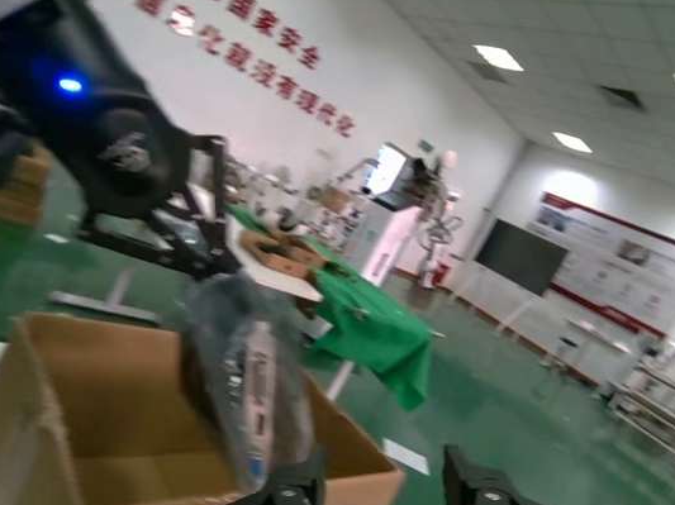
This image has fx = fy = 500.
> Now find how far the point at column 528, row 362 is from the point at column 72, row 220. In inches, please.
Just about 244.3 in.
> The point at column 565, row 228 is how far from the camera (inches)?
That's 307.3 in.
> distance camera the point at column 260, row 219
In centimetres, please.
235.7 cm from the camera.
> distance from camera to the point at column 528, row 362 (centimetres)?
713.9 cm from the camera.
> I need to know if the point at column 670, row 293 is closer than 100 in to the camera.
Nope
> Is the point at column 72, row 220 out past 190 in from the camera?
Nope
